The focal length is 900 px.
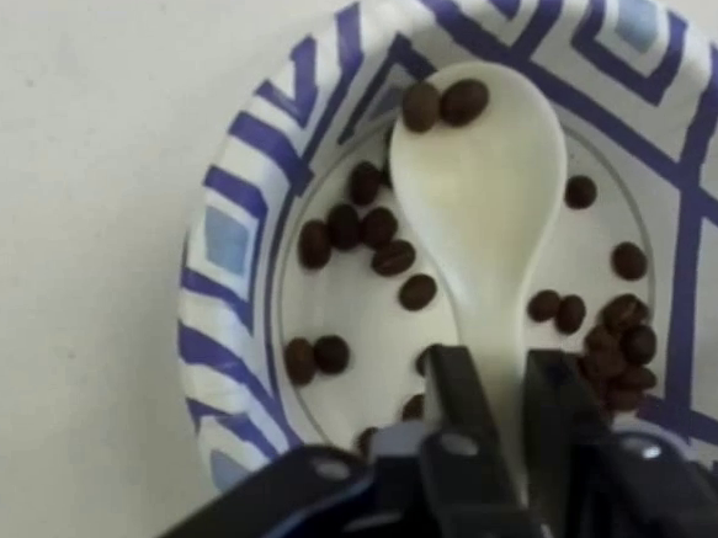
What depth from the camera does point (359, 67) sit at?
7.81 inches

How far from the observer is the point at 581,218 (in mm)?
237

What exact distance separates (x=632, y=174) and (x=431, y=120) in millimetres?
60

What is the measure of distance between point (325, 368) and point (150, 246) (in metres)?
0.050

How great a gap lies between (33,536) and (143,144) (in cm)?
9.2

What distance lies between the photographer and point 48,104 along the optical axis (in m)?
0.200

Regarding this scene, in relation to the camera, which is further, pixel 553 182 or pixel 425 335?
pixel 425 335

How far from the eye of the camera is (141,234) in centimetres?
20.6

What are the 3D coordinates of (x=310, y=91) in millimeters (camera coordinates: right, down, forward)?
(-10, -37, 193)

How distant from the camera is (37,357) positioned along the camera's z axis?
0.199 metres

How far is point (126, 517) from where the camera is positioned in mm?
205

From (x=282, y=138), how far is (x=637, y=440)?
9.7 cm

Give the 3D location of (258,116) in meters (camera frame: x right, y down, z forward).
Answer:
(-0.021, -0.032, 0.189)

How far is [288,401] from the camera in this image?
21.5cm

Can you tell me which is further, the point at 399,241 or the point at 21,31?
the point at 399,241

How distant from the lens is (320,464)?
0.118m
